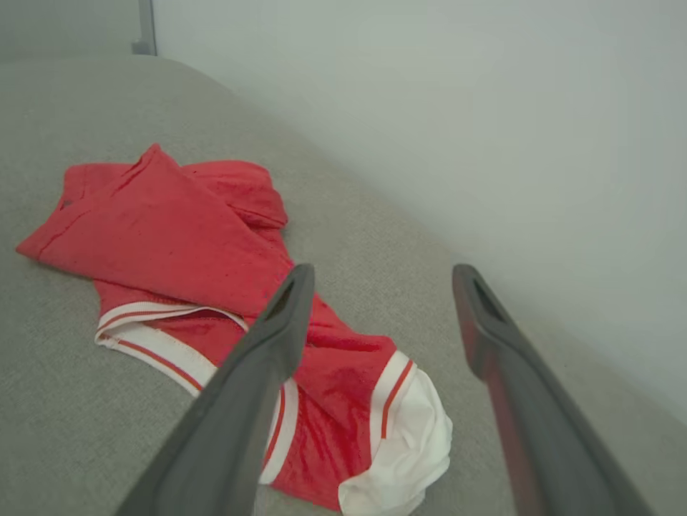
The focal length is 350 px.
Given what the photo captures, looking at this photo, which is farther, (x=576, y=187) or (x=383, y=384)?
(x=576, y=187)

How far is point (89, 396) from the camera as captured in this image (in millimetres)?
244

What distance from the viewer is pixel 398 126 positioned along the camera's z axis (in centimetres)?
58.9

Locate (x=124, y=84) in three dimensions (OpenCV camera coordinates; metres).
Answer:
(-0.312, -0.248, 0.519)

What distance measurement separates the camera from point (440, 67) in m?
0.499

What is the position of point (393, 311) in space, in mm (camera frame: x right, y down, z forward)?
(49, 52, 337)

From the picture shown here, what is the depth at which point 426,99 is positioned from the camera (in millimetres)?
535

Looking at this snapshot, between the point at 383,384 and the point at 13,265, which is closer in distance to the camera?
the point at 383,384

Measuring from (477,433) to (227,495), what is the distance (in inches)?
10.57

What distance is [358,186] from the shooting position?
0.487 meters

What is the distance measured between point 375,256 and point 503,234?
27.3 centimetres

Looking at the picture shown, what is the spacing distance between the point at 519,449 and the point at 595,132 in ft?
1.587

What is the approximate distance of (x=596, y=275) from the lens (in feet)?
1.543

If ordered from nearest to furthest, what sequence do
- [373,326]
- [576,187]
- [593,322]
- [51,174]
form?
[373,326] → [51,174] → [576,187] → [593,322]

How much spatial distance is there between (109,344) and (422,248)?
31.8 cm

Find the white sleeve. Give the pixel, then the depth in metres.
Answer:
(396,459), 0.213 metres

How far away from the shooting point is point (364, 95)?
60.9cm

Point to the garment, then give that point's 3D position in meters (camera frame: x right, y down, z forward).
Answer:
[166, 243], at (-0.138, -0.012, 0.287)

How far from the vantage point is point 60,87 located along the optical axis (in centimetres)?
47.8
